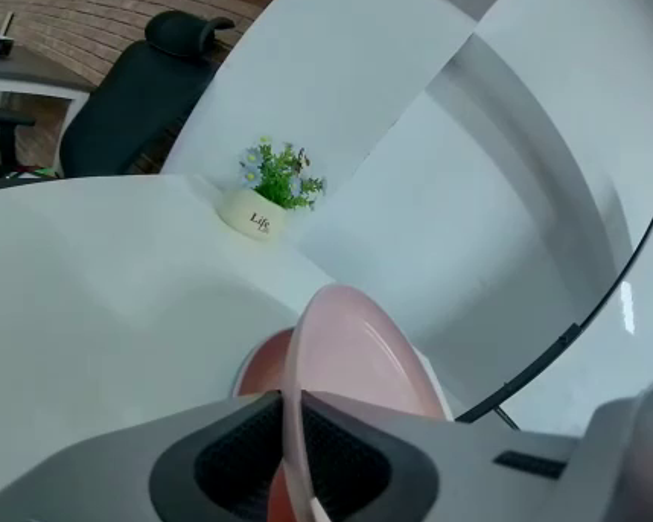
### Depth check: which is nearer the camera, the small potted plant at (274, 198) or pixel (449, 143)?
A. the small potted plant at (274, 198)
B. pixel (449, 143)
A

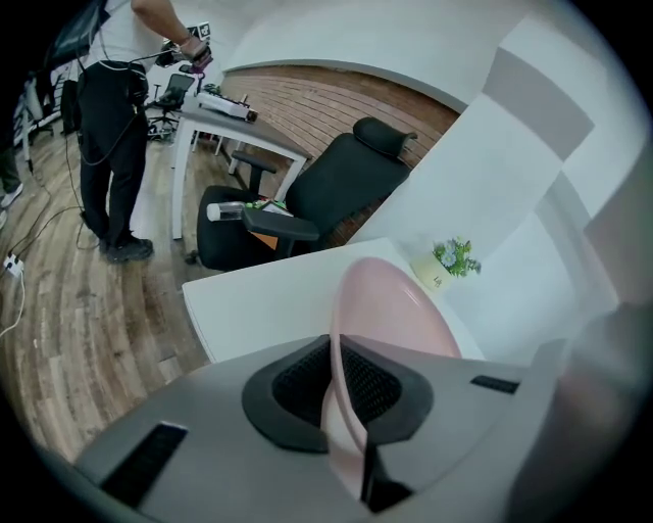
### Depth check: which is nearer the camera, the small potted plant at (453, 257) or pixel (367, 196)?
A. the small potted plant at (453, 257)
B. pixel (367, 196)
A

